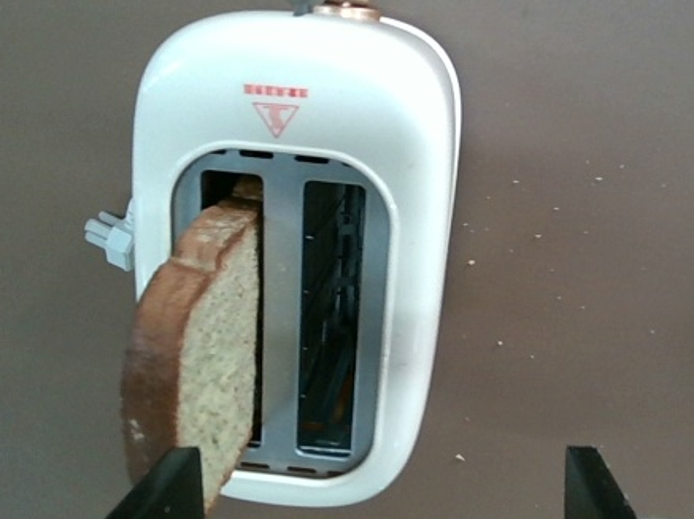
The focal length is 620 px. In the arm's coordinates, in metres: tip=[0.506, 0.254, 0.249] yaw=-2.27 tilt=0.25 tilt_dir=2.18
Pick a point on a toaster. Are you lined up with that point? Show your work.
Toaster: pixel (396, 253)
Going straight down, the gripper lands at: (413, 307)
Error right in the image ≈ -0.007 m
Error up in the image ≈ 0.023 m
Image right, in the arm's axes = (cos(yaw), sin(yaw)) = (cos(-2.27), sin(-2.27)) = (-0.644, -0.765)
Image up, in the arm's axes = (-sin(yaw), cos(yaw)) = (0.765, -0.644)
Move = error right × image right + error up × image up = -0.007 × (-0.644, -0.765) + 0.023 × (0.765, -0.644) = (0.022, -0.009) m
New position = tip + move = (0.506, 0.254) + (0.022, -0.009) = (0.528, 0.245) m
Distance to move = √(0.022² + (-0.009)²) = 0.024 m
Lined up (within 0.02 m)? 0.024 ≥ 0.02, so no
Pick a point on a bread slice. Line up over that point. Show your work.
Bread slice: pixel (199, 354)
Going straight down, the gripper lands at: (413, 307)
Error right in the image ≈ -0.067 m
Error up in the image ≈ 0.006 m, ignoring height (the point only appears below the landing spot because of the viewpoint)
Image right, in the arm's axes = (cos(yaw), sin(yaw)) = (cos(-2.27), sin(-2.27)) = (-0.644, -0.765)
Image up, in the arm's axes = (-sin(yaw), cos(yaw)) = (0.765, -0.644)
Move = error right × image right + error up × image up = -0.067 × (-0.644, -0.765) + 0.006 × (0.765, -0.644) = (0.048, 0.047) m
New position = tip + move = (0.506, 0.254) + (0.048, 0.047) = (0.554, 0.301) m
Distance to move = √(0.048² + 0.047²) = 0.067 m
Already lined up (within 0.02 m)? 0.067 ≥ 0.02, so no
